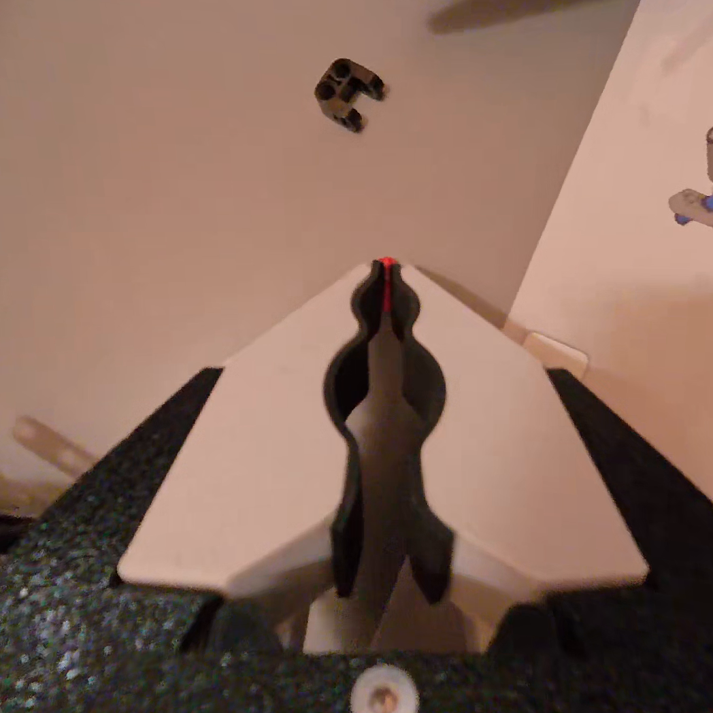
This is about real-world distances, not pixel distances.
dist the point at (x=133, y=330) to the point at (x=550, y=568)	5 inches
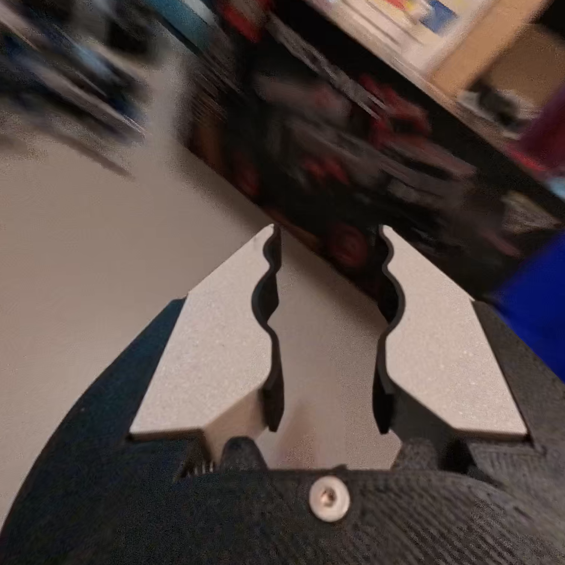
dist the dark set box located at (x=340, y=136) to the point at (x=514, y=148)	9 inches
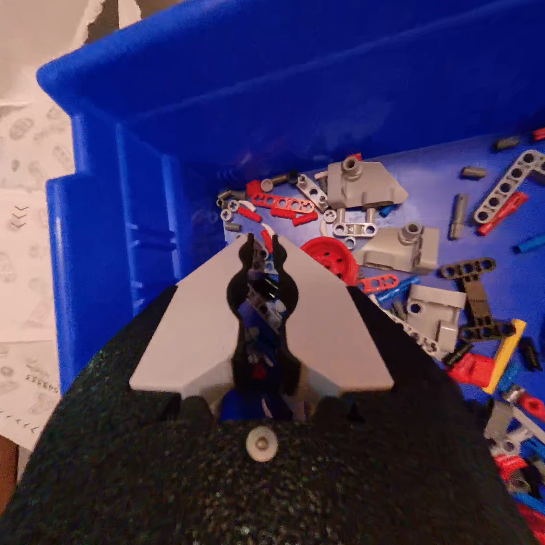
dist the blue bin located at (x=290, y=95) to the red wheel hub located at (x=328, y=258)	3 inches
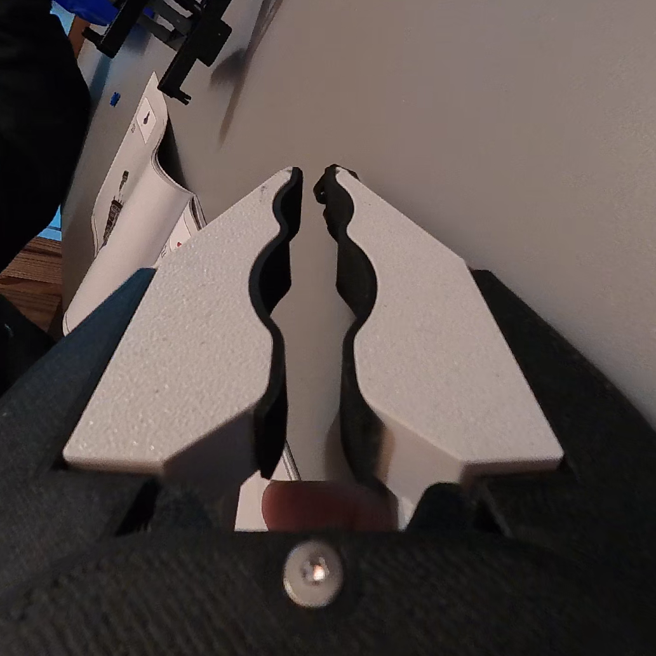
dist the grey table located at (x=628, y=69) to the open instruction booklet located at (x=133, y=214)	10 inches
